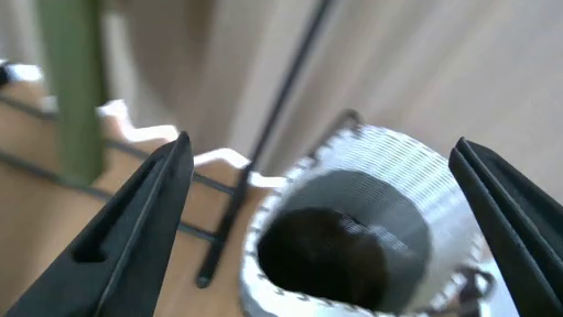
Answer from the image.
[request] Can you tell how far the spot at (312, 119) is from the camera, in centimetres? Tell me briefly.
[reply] Looking through the camera, the spot at (312, 119) is about 98.1 centimetres away.
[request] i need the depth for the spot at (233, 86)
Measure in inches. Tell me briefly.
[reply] Relative to the camera, the spot at (233, 86) sits at a depth of 38.6 inches.
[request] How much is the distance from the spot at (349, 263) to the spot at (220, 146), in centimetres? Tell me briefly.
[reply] The 3D distance between the spot at (349, 263) and the spot at (220, 146) comes to 54.2 centimetres.
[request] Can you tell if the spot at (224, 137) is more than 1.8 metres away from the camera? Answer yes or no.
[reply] No
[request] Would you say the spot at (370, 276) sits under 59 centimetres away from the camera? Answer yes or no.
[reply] No
